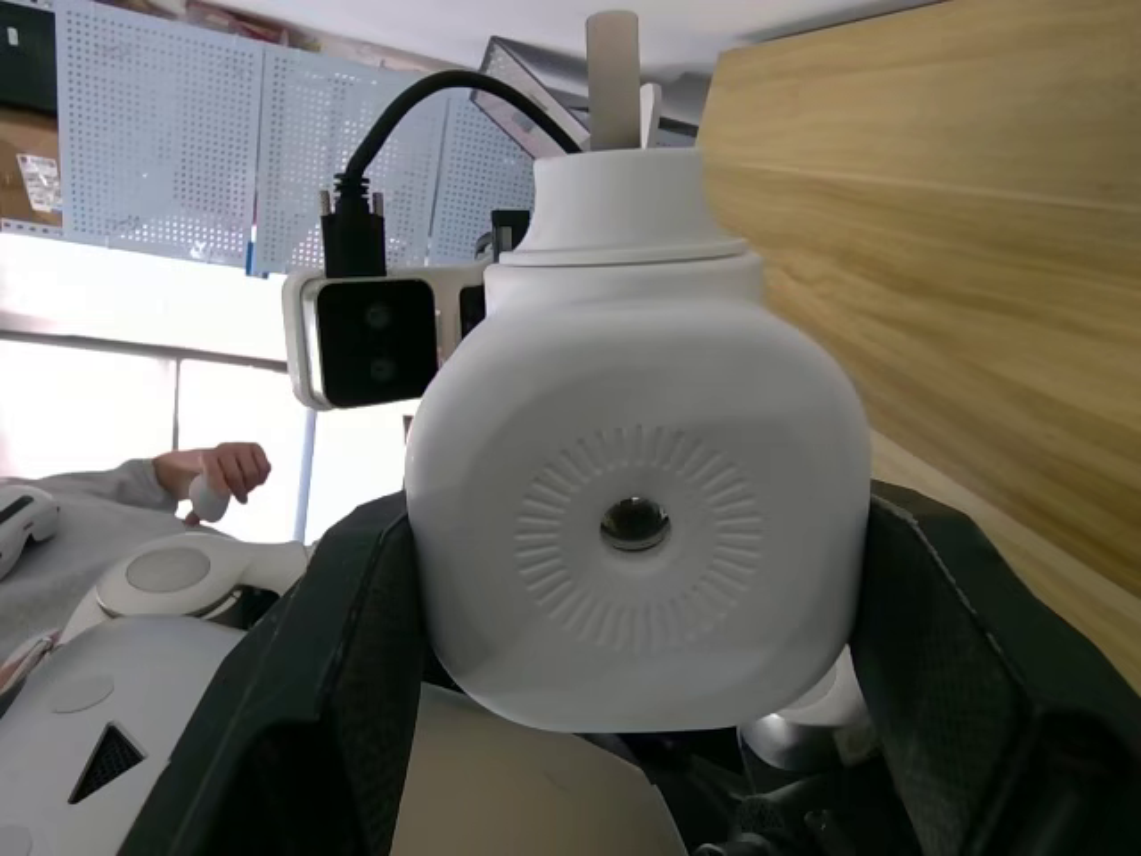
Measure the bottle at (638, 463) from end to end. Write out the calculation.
Actual size ≈ 7.4 cm
Edges: (638, 150), (638, 730)
Apparent size = 730 - 150 = 580 px
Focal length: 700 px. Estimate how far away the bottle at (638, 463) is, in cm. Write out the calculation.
Distance from the camera = focal length * actual size / apparent size = 700 * 7.4 / 580 = 8.9 cm
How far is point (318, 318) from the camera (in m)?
0.216
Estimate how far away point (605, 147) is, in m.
0.096
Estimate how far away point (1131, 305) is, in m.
0.304
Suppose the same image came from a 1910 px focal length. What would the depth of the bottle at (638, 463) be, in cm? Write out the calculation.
Distance from the camera = focal length * actual size / apparent size = 1910 * 7.4 / 580 = 24.4 cm
